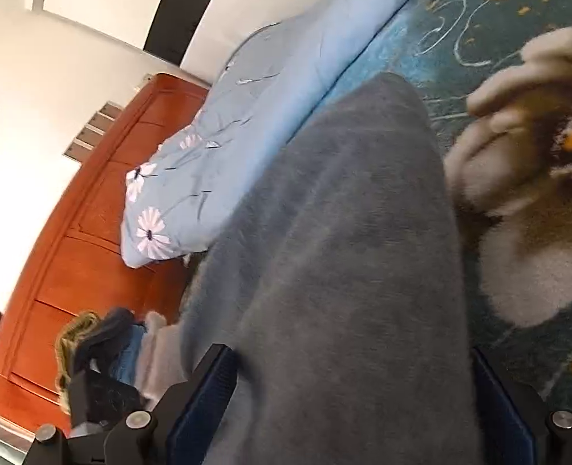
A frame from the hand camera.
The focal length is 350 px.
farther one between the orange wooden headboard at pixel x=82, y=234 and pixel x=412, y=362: The orange wooden headboard at pixel x=82, y=234.
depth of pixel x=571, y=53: 4.5 inches.
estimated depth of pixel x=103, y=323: 22.0 inches.
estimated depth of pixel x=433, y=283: 3.9 inches.
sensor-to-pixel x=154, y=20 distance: 67.3 inches.
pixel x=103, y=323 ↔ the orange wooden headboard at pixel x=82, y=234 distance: 28.5 inches.
